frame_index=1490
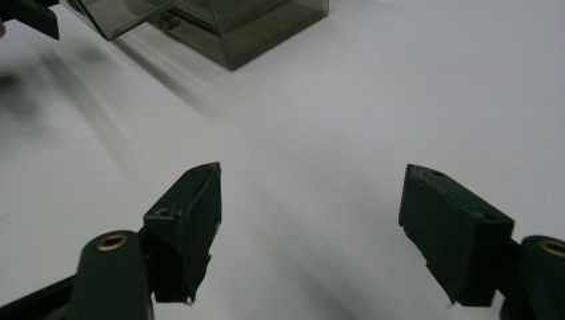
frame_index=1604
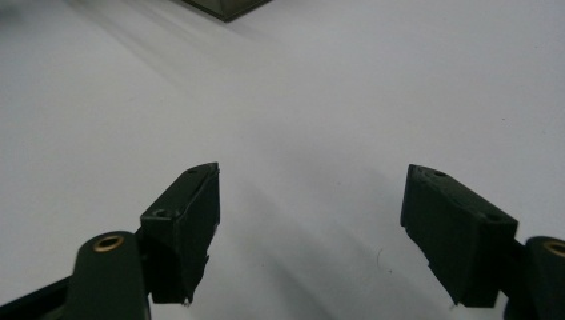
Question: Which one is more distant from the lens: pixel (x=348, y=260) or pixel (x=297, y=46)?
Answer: Pixel (x=297, y=46).

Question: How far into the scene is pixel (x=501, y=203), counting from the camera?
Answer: Approximately 5.0 inches.

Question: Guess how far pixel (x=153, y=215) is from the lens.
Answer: Approximately 2.7 inches.

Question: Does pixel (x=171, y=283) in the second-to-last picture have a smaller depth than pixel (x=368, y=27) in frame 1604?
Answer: Yep.

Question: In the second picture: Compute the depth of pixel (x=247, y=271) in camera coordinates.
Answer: Approximately 4.8 inches.

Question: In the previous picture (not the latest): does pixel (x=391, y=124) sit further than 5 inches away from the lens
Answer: Yep.

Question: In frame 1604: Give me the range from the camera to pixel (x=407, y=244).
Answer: Approximately 4.7 inches.

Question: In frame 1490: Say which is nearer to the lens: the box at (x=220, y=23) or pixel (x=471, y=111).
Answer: Pixel (x=471, y=111).

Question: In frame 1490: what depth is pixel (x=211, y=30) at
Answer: Approximately 9.4 inches.

